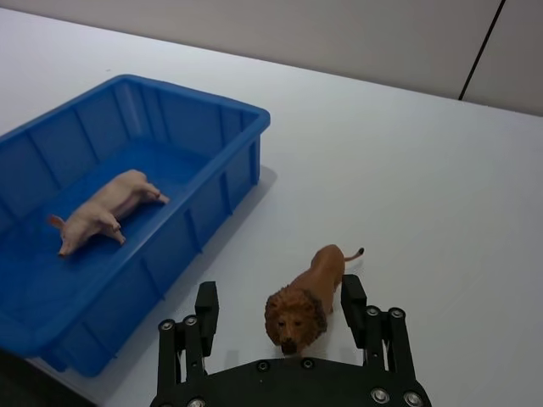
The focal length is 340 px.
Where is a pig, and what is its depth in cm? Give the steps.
Pixel: (120, 197)
Edge pixels: (62, 244), (156, 188)
Apparent size = √((156 - 62)² + (244 - 188)²) = 109 px
Physical size ≈ 8.3 cm
Distance = focal length · physical size / apparent size = 340 · 8.3 / 109 = 25.9 cm
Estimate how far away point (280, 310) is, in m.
0.161
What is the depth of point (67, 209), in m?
0.300
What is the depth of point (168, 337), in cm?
13.9
